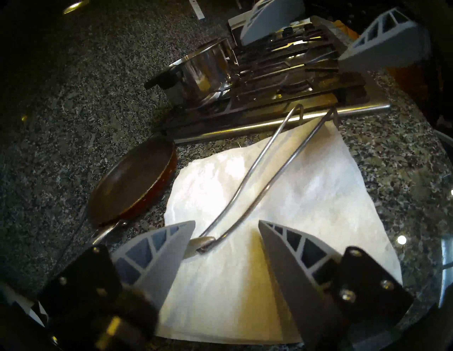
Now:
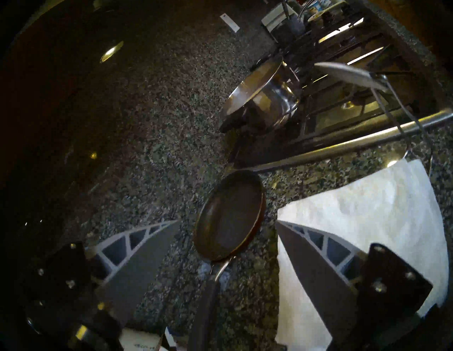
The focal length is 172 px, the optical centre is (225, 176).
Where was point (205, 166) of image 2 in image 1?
[124, 132]
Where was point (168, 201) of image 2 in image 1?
[69, 159]
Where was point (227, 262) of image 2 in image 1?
[113, 226]
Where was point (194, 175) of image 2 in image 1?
[107, 138]
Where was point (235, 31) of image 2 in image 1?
[199, 18]
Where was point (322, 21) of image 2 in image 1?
[282, 33]
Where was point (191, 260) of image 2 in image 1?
[83, 231]
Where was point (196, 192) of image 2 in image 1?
[105, 157]
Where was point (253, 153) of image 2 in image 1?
[178, 126]
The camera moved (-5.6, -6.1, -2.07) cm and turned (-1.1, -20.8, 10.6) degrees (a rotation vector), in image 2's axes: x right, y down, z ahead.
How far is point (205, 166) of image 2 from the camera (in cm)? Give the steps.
Match in image 1: (124, 132)
Lens distortion: too large to triangulate
Depth ≈ 53.6 cm
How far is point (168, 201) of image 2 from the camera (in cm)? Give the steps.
Match in image 1: (69, 159)
Lens distortion: too large to triangulate
Depth ≈ 45.0 cm
